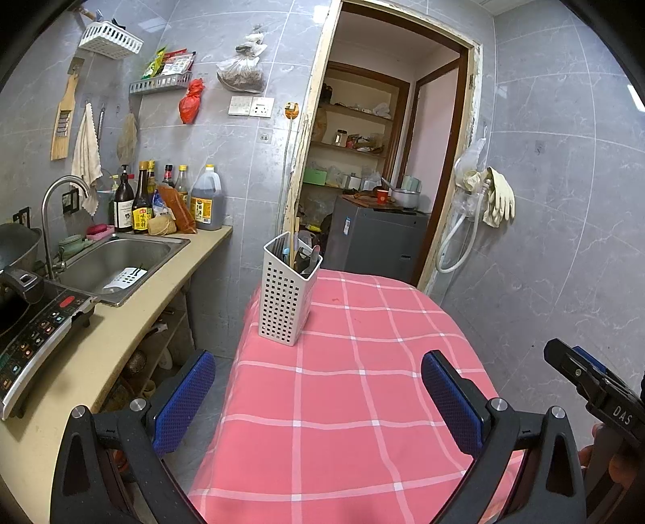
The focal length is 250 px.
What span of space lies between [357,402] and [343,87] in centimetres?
245.3

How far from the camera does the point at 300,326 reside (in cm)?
45.1

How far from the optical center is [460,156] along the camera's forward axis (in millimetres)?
882

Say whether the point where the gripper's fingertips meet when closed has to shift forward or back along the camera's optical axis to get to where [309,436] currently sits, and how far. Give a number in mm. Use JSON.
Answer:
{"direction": "forward", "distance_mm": 130}

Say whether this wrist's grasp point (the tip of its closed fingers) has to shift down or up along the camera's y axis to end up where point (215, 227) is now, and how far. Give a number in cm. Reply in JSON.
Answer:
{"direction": "up", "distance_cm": 24.3}

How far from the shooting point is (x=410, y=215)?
140.4cm

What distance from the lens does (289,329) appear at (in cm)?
41.7

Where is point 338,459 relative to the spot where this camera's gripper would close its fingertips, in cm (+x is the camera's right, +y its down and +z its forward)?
(2.3, 16.8, 10.1)

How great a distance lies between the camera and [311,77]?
728 mm

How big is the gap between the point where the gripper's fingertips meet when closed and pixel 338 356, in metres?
0.312

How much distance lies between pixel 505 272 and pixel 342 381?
828mm

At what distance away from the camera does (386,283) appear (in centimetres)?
69.9

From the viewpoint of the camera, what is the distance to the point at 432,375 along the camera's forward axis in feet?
0.316

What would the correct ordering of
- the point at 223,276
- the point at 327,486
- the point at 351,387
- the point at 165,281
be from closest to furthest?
the point at 327,486
the point at 351,387
the point at 165,281
the point at 223,276

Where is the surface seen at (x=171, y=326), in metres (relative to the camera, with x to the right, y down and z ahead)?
(-0.594, 0.182, 0.875)

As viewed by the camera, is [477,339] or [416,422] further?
[477,339]

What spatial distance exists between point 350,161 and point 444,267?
1488mm

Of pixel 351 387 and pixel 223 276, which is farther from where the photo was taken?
pixel 223 276

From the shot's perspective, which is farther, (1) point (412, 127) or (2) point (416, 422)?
(1) point (412, 127)

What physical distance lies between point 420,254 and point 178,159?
123.8 cm

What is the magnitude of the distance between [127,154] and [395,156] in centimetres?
202.3

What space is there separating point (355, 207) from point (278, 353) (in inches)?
44.99

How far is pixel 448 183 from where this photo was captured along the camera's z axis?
100.3cm

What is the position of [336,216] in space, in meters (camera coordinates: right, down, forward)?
(0.125, -0.455, 1.704)

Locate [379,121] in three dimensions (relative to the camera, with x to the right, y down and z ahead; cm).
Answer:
(56.7, -148.8, 192.1)

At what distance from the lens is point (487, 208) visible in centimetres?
80.7

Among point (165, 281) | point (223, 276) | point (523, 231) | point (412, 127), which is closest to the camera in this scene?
point (165, 281)
